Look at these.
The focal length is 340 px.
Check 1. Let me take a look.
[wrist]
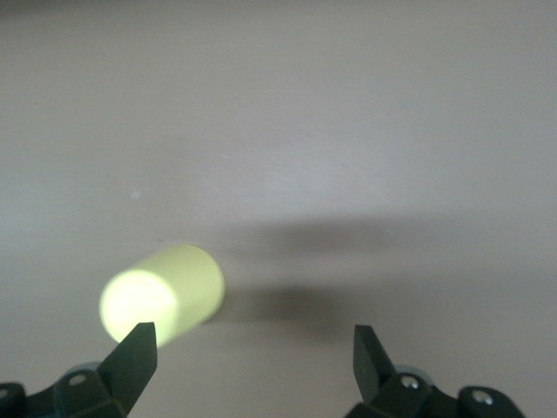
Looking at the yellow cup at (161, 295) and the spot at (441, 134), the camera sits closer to the yellow cup at (161, 295).
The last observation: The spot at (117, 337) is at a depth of 23.3 cm.
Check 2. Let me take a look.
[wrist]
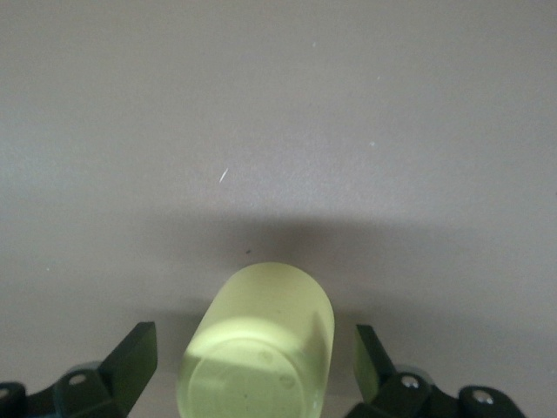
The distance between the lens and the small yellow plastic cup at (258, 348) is 12.1 cm.
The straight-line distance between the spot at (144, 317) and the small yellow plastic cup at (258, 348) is 12.1 cm.
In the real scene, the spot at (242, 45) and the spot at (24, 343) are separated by 23.7 cm, point to point.
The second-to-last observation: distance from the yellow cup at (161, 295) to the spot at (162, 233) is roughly 9.7 cm
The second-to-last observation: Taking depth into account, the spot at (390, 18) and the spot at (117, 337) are 33.5 cm apart.
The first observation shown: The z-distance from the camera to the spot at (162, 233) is 31.2 cm.
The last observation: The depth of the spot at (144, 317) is 21.1 cm.
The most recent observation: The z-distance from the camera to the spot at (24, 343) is 21.8 cm.
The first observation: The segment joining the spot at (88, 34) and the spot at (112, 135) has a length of 10.0 cm.
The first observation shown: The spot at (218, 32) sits 30.5 cm from the camera.
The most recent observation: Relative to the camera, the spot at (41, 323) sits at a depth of 21.7 cm.
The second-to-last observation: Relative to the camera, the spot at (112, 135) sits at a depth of 31.6 cm.
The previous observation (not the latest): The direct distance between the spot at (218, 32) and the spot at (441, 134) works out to 21.8 cm.
